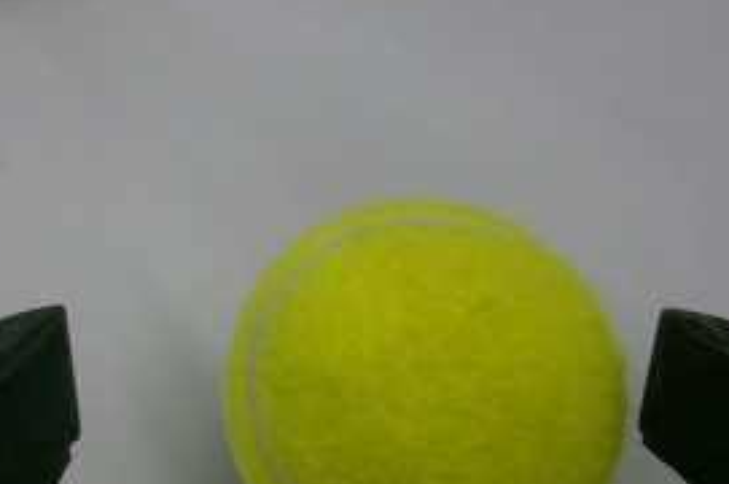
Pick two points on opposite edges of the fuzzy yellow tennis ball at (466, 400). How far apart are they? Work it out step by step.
True span ≈ 5.9 cm
Edge pixels: (224, 400), (625, 400)
Span in the image = 625 - 224 = 401 px
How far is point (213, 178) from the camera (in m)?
0.169
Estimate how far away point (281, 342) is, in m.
0.083
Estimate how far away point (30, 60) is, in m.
0.192
